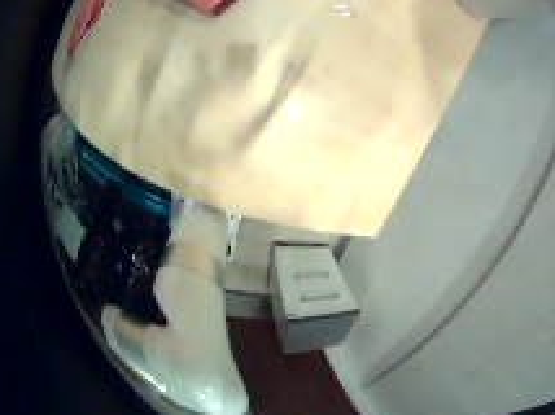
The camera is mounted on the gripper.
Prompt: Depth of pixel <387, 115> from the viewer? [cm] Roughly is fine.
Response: 26

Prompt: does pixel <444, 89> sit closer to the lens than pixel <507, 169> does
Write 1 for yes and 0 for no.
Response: 1

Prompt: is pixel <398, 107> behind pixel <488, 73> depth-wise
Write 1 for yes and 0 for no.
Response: 0

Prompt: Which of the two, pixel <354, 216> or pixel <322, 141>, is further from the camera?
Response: pixel <354, 216>

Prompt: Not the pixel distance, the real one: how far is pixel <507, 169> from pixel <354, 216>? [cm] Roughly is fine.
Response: 59

